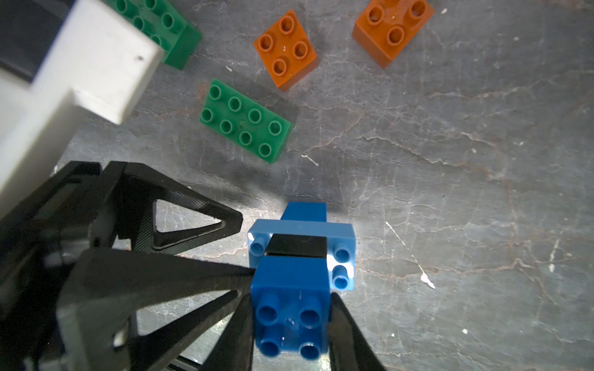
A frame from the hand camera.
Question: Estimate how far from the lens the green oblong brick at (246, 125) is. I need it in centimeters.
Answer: About 15.0 centimeters.

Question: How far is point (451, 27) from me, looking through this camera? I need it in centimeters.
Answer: About 13.4 centimeters.

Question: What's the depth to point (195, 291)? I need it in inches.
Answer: About 3.5 inches.

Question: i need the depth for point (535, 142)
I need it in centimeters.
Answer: About 14.0 centimeters.

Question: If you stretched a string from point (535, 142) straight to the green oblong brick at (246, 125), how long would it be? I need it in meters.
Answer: About 0.199 meters.

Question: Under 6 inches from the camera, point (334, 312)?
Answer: Yes.

